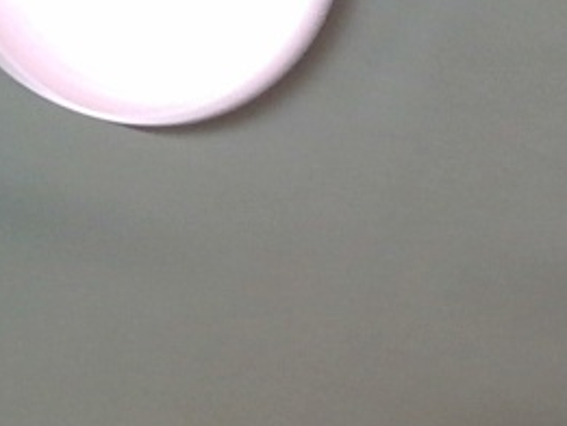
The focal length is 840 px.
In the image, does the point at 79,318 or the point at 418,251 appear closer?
the point at 418,251

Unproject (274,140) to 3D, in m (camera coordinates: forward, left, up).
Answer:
(0.458, 0.003, 0.038)

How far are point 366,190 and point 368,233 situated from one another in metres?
0.023

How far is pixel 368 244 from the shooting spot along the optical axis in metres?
0.454

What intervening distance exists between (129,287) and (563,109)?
253 mm

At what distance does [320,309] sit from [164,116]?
0.423 ft

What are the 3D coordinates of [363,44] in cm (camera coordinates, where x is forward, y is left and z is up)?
(44.5, -4.3, 8.7)

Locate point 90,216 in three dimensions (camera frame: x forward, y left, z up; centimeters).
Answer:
(48.1, 10.2, -0.3)

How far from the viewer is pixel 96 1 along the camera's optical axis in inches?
18.06

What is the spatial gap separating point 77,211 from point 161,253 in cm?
5.0

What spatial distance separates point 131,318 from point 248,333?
6.5 cm

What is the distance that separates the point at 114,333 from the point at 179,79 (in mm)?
144

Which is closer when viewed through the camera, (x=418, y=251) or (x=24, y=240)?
(x=418, y=251)

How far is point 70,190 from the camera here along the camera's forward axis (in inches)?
18.96

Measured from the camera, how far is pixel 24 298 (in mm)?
493

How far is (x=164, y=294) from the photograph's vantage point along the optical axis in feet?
1.567

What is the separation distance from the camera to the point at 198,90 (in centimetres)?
45.0

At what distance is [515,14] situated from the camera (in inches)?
16.87

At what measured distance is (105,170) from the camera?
1.565 feet

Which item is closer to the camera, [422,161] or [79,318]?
[422,161]

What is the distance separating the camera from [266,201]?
0.462m
